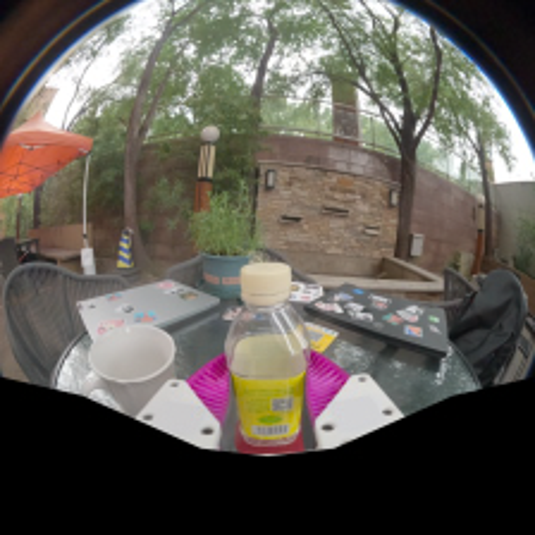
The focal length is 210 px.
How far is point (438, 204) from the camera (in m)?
3.248
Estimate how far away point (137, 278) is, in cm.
256.3
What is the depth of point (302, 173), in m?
3.091
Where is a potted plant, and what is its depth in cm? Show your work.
Location: (225, 237)
Edge pixels: (214, 193), (239, 293)
Apparent size = √((239 − 214)² + (293 − 193)²) = 103 px
True size ≈ 27.5 cm
Distance = focal length × true size / apparent size = 210 × 27.5 / 103 = 56.1 cm
